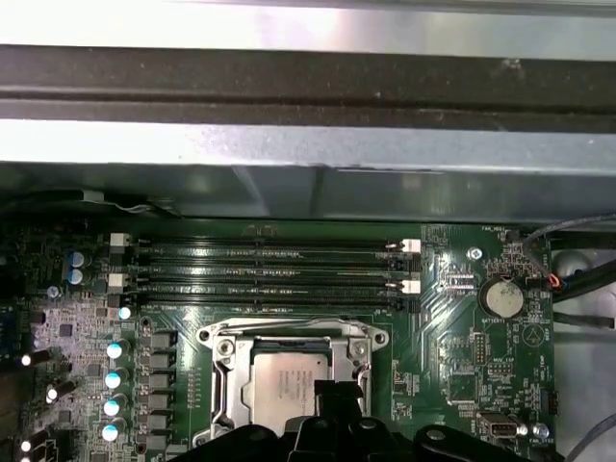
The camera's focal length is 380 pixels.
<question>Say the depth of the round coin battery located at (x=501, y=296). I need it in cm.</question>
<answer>Approximately 20.2 cm.</answer>
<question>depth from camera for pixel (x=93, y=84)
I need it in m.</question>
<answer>Approximately 0.059 m.</answer>
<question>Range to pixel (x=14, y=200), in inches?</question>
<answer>Approximately 5.9 in.</answer>
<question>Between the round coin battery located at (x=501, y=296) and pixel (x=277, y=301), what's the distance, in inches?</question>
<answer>Approximately 4.7 in.</answer>
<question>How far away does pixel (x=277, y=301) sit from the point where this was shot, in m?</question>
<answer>Approximately 0.204 m.</answer>
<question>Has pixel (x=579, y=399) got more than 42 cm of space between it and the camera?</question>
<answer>No.</answer>
